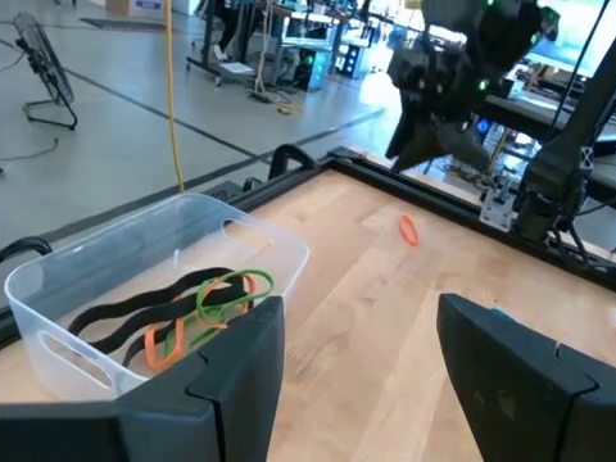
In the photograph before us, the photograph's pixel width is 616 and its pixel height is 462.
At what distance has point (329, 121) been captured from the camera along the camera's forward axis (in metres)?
3.82

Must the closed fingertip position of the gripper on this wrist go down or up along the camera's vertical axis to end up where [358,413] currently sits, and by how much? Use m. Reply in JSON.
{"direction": "down", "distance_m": 0.127}

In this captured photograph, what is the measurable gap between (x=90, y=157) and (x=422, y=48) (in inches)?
88.80

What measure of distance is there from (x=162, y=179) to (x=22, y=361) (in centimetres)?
206.0

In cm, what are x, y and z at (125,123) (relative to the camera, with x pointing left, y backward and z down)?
(118.3, -272.0, -69.4)

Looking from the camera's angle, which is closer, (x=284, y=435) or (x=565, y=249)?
(x=284, y=435)

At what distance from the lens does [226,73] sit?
3.93m

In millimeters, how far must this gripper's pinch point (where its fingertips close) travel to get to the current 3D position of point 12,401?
281

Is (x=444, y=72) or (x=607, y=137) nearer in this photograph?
(x=444, y=72)

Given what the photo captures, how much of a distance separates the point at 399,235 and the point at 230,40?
405.5cm

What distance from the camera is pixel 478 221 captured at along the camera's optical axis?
68.0 cm

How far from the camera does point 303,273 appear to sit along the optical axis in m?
0.47

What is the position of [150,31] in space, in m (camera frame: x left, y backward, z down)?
(1.892, -5.050, -2.406)

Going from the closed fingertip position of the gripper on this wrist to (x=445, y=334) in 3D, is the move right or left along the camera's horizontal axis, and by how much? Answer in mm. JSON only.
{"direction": "right", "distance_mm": 20}

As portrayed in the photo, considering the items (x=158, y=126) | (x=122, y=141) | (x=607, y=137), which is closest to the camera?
(x=607, y=137)

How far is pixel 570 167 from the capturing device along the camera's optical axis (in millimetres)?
592

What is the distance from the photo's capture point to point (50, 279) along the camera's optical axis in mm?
296

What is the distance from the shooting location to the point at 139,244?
14.57 inches

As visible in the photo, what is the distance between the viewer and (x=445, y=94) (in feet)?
1.39

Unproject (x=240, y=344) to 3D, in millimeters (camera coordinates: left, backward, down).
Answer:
(12, -77, 21)

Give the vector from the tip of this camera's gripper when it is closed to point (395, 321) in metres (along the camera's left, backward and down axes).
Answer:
(-0.080, -0.329, 0.076)

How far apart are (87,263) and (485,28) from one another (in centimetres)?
39.6

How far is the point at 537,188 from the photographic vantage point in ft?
2.07

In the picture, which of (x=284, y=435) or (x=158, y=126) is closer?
(x=284, y=435)

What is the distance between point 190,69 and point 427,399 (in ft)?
14.33

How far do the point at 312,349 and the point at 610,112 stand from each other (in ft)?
1.77

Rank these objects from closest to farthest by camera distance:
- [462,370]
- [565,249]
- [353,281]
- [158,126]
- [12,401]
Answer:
1. [462,370]
2. [12,401]
3. [353,281]
4. [565,249]
5. [158,126]
